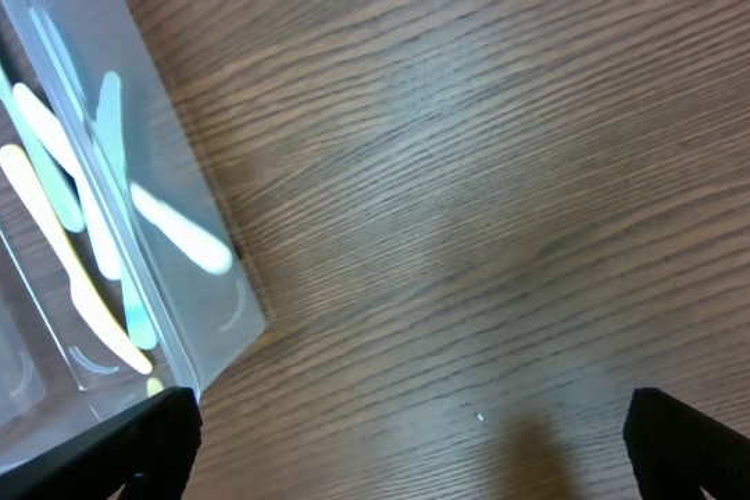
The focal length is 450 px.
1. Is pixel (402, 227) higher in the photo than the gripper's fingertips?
Yes.
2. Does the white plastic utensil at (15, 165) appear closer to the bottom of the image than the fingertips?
No.
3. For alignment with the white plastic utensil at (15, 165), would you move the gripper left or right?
From what I can see, left.
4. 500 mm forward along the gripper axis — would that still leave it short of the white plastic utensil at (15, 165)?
no
